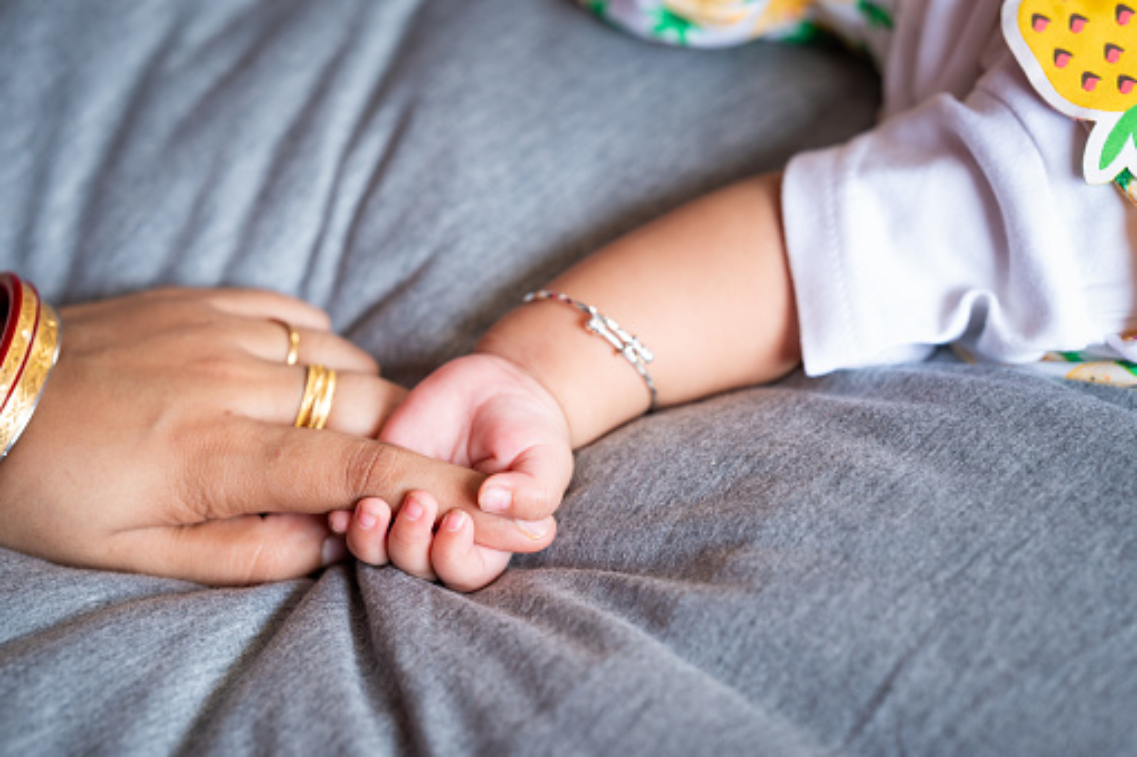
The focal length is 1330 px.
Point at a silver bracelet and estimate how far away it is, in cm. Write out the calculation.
Pixel: (608, 336)
Opposite edges: (543, 289), (655, 391)
Size in pixels = √((655 - 543)² + (391 - 289)²) = 151 px
Real size ≈ 3.8 cm
Depth = focal length × real size / size in pixels = 1330 × 3.8 / 151 = 33.5 cm
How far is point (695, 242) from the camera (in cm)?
34.3
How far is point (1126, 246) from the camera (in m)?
0.307
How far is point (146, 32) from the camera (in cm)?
42.8
